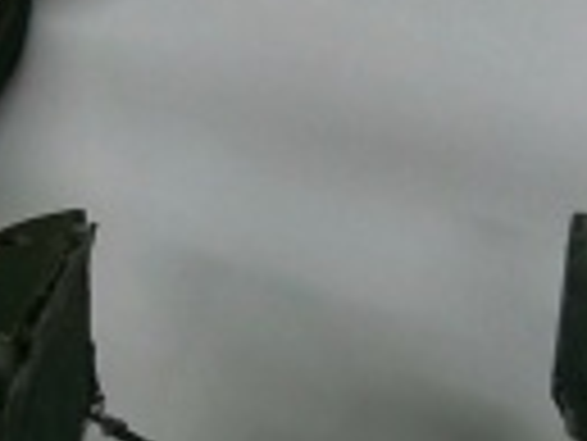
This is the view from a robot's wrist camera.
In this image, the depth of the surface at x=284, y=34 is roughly 16 cm.
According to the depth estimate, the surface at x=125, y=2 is 17 cm from the camera.
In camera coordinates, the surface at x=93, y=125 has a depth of 16 cm.
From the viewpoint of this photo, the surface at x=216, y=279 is 14 cm away.
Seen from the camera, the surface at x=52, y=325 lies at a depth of 8 cm.
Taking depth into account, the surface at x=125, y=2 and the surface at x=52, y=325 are 10 cm apart.
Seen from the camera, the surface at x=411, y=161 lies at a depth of 15 cm.
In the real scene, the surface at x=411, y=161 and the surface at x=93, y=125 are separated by 5 cm, point to point.
